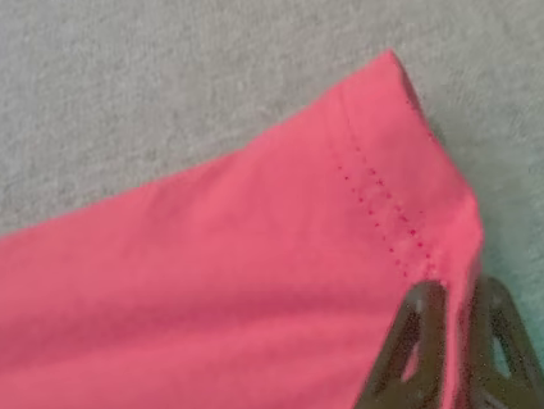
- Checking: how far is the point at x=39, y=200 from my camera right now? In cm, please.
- Approx. 16.0 cm.
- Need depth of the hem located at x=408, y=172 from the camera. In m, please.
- Approx. 0.111 m.
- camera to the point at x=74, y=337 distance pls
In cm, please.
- Approx. 12.9 cm.
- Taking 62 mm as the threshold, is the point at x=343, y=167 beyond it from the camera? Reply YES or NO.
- YES.
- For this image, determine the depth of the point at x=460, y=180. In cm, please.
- Approx. 10.8 cm.
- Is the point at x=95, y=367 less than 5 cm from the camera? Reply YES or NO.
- NO.
